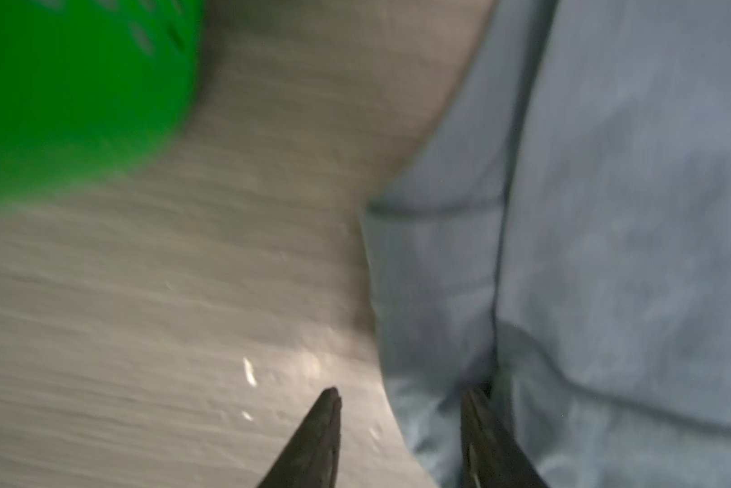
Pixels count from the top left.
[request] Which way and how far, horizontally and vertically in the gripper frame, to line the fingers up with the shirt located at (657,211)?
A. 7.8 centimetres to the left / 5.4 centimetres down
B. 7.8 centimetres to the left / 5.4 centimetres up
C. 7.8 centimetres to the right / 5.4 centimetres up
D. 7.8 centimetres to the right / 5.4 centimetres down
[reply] C.
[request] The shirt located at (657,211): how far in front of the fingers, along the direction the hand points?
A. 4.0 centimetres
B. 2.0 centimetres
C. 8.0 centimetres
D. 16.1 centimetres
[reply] B.
